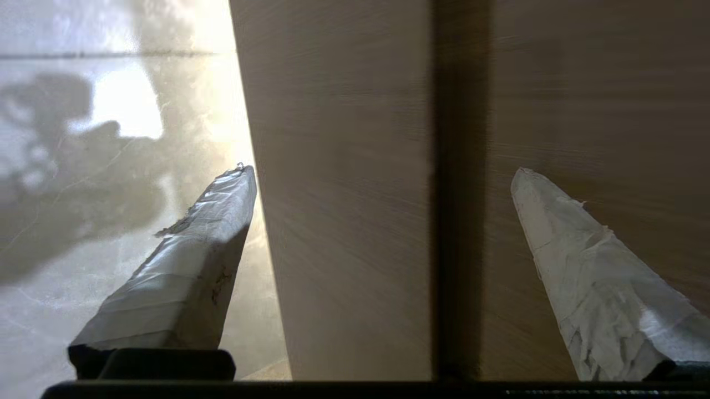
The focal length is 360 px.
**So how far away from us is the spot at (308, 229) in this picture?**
About 293 mm from the camera.

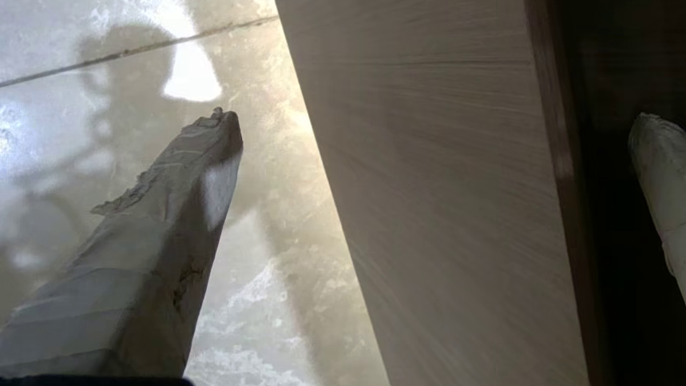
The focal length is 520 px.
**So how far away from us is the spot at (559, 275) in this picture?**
About 113 mm from the camera.

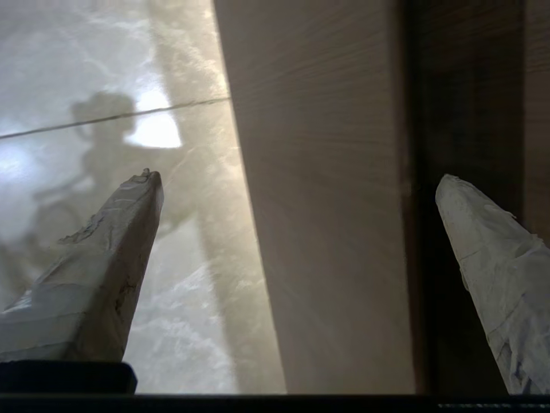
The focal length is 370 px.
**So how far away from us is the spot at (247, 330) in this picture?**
About 670 mm from the camera.

